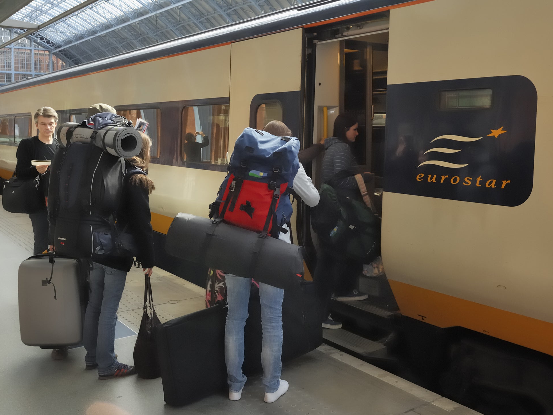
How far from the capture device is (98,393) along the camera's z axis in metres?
3.27

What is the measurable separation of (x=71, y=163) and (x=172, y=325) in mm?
1178

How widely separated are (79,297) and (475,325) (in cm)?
263

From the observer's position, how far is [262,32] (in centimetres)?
462

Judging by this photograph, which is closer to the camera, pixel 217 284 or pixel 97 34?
pixel 217 284

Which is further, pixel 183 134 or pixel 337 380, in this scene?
pixel 183 134

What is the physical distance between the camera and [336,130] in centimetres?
429

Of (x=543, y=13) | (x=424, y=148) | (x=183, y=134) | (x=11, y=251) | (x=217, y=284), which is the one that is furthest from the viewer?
(x=11, y=251)

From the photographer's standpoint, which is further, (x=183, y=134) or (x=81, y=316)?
(x=183, y=134)

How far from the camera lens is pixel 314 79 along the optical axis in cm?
422

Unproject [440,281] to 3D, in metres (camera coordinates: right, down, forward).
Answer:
(1.04, 0.47, 3.24)

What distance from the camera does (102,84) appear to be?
7.67m

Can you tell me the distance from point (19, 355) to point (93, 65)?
5.46 meters

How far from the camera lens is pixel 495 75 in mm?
2871

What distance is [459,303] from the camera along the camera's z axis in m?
3.22

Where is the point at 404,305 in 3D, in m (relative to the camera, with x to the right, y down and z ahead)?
(0.92, 0.70, 3.67)

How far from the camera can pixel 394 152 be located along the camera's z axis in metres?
3.39

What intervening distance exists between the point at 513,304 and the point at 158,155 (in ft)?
15.1

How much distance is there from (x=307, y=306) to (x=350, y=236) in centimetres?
92

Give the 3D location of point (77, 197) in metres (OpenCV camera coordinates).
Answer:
(-1.22, -0.06, 3.14)

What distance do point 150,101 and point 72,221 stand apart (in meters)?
3.51

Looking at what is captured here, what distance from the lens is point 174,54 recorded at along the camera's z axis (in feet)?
19.4

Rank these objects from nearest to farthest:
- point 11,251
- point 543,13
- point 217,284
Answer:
point 543,13, point 217,284, point 11,251
